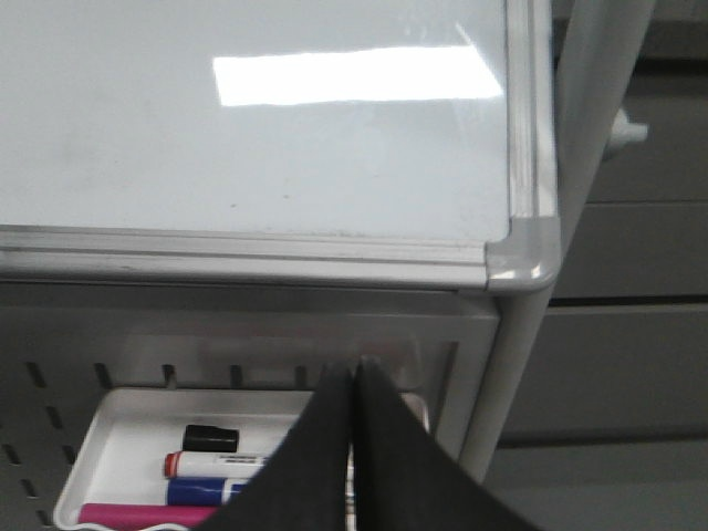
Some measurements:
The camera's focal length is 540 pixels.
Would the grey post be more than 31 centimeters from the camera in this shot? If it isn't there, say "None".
No.

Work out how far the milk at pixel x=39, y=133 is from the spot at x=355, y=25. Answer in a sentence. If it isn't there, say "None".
None

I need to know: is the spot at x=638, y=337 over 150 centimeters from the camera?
No.

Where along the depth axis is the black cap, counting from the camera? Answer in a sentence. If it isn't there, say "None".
The black cap appears at a camera distance of 32.7 centimeters.

